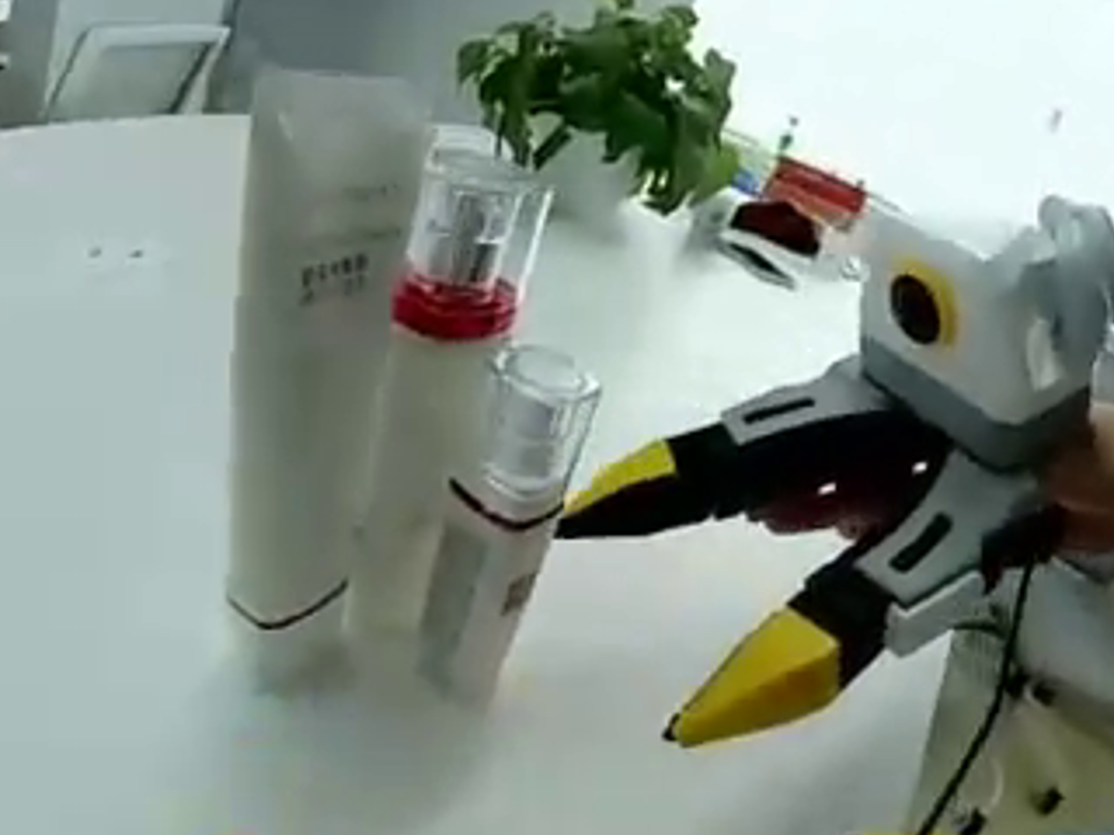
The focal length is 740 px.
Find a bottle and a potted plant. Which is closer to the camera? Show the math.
Bottle: pixel (503, 516), depth ≈ 20.5 cm
Potted plant: pixel (610, 109), depth ≈ 78.3 cm
Comparison: 20.5 < 78.3
Closer: bottle
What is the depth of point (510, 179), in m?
0.201
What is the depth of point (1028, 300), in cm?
16.8
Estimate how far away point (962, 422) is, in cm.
20.1
